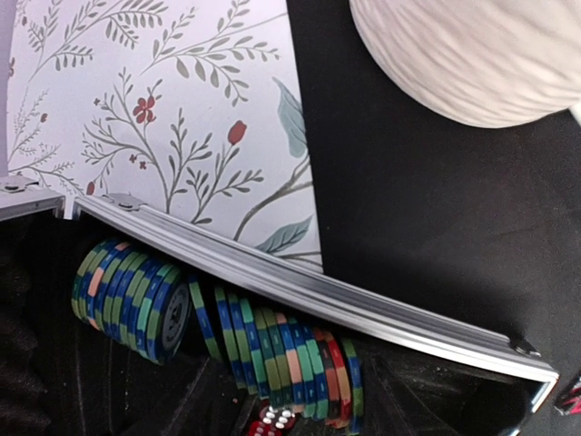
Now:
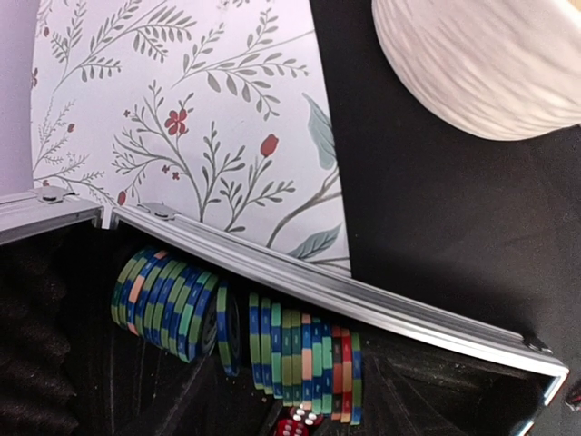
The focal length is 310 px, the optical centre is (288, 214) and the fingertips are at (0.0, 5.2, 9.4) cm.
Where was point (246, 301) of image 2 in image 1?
[212, 295]
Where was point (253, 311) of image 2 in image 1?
[222, 306]
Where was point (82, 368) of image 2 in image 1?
[50, 364]
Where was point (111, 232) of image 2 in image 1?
[73, 222]
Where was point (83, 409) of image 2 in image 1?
[54, 406]
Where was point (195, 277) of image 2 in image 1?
[155, 269]
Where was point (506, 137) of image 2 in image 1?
[491, 123]
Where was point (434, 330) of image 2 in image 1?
[418, 334]
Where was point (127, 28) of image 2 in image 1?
[101, 15]
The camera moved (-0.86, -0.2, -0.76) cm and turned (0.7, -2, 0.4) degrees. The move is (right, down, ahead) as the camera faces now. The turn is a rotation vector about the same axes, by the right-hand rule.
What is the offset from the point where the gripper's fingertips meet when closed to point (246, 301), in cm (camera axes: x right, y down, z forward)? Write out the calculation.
In image 1: (212, 295)
Lens distortion: too large to triangulate
Estimated depth ≈ 11.3 cm
Right of the camera = (x - centre x) · depth / focal length = (246 - 288) · 11.3 / 310 = -1.5 cm
Down from the camera = (y - centre y) · depth / focal length = (301 - 214) · 11.3 / 310 = 3.2 cm
From the fingertips = (right, down, depth) - fingertips = (-1.5, 3.2, 11.3) - (0.0, 5.2, 9.4) = (-1.5, -2.0, 1.9) cm
Would the fingertips close on that exact spot? no
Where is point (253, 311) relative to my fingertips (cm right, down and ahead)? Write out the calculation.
In image 1: (222, 306)
Lens distortion: too large to triangulate
Estimated depth ≈ 9.9 cm
Right of the camera = (x - centre x) · depth / focal length = (253 - 288) · 9.9 / 310 = -1.1 cm
Down from the camera = (y - centre y) · depth / focal length = (311 - 214) · 9.9 / 310 = 3.1 cm
From the fingertips = (right, down, depth) - fingertips = (-1.1, 3.1, 9.9) - (0.0, 5.2, 9.4) = (-1.1, -2.1, 0.5) cm
Would the fingertips close on that exact spot? maybe
